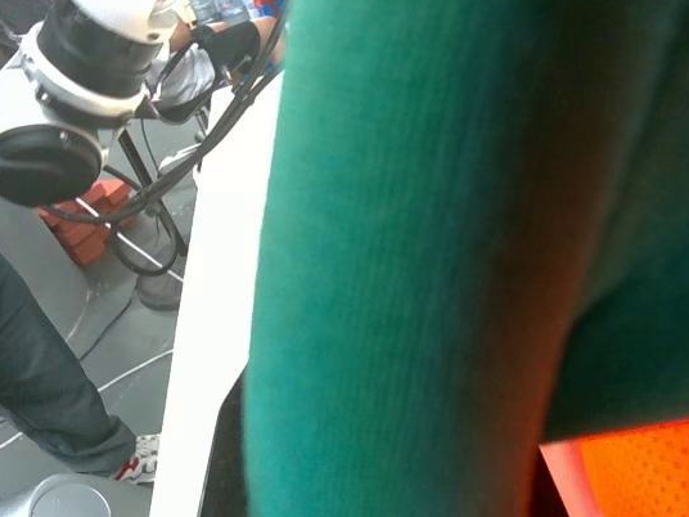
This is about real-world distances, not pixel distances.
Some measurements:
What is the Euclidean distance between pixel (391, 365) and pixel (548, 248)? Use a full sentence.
As the crow flies, pixel (391, 365) to pixel (548, 248) is 24 mm.

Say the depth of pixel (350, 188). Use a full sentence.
The depth of pixel (350, 188) is 60 mm.

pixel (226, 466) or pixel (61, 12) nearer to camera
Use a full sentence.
Looking at pixel (226, 466) and pixel (61, 12), the camera sits closer to pixel (226, 466).

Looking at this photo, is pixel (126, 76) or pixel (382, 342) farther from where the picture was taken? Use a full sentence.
Ranking pixel (126, 76) and pixel (382, 342) by depth, the farther comes out as pixel (126, 76).

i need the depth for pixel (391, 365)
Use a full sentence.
From where the picture was taken, pixel (391, 365) is about 62 mm away.

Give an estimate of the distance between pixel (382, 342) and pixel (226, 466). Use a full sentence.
The actual distance between pixel (382, 342) and pixel (226, 466) is close to 28 mm.

